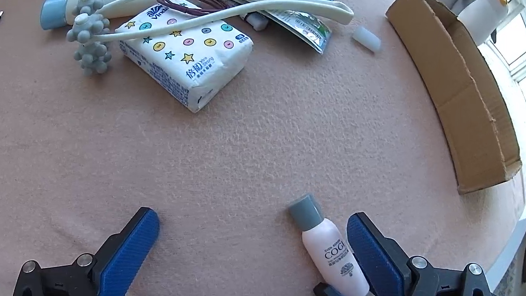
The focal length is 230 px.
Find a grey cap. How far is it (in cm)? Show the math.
Location: (305, 212)
Endpoints: (294, 220), (318, 206)
Size in the image = sqrt((318 - 294)^2 + (220 - 206)^2) = 28 px
Real size: about 1.5 cm
Distance = focal length * real size / size in the image = 230 * 1.5 / 28 = 12.3 cm
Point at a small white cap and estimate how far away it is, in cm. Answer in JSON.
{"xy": [360, 35], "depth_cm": 19.4}
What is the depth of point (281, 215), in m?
0.12
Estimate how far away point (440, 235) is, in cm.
14.8
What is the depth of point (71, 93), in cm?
11.8
